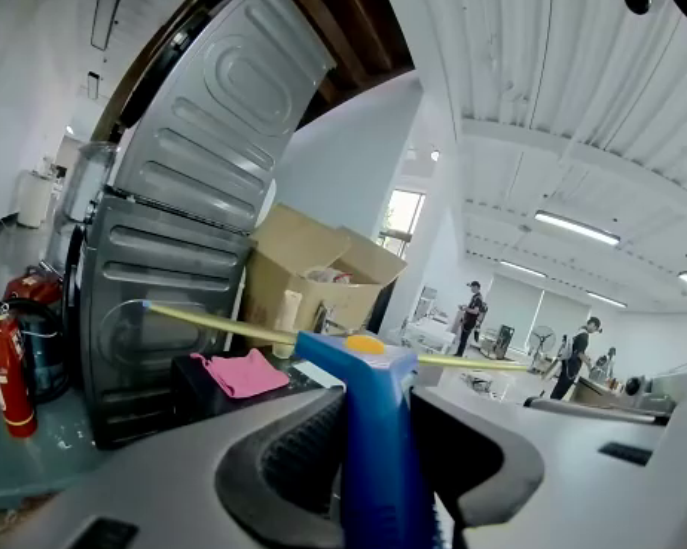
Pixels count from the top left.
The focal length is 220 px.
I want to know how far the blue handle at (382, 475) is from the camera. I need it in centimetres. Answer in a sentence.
The blue handle at (382, 475) sits 8.0 centimetres from the camera.

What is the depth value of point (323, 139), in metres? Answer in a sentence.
The distance from the camera to point (323, 139) is 1.775 metres.

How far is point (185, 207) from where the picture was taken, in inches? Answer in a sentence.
Seen from the camera, point (185, 207) lies at a depth of 22.5 inches.

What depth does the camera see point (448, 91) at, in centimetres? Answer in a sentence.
Point (448, 91) appears at a camera distance of 126.8 centimetres.

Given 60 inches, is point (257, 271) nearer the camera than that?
Yes.

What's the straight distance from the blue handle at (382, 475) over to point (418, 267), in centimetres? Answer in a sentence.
The distance from the blue handle at (382, 475) to point (418, 267) is 211.5 centimetres.

